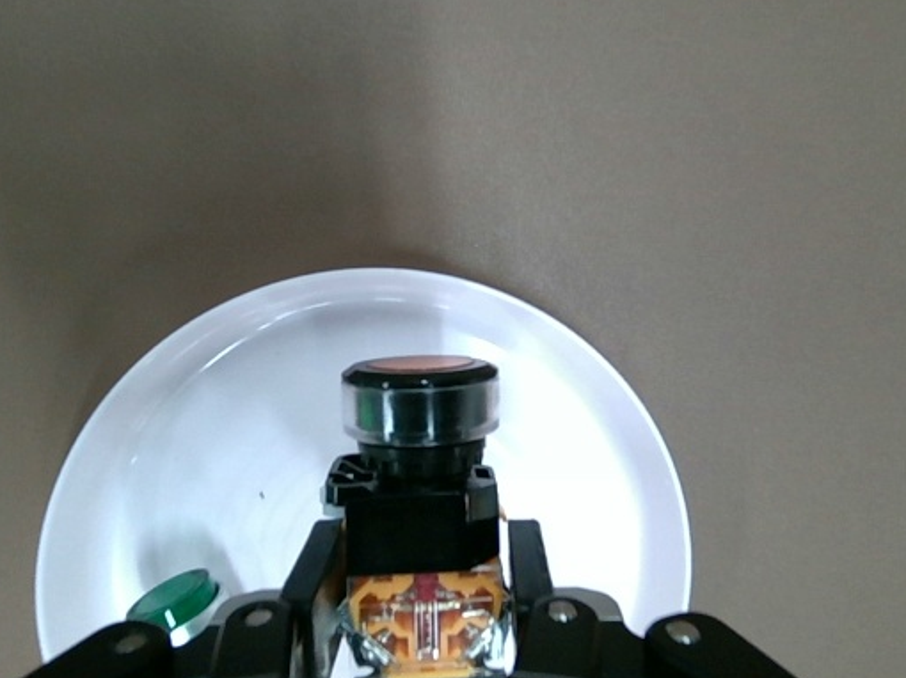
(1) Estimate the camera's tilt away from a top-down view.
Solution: 10 deg
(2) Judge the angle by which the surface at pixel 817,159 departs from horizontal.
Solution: 0 deg
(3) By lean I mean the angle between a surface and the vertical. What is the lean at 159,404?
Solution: 66 deg
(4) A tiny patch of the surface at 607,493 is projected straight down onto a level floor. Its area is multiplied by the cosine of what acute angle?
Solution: 2 deg
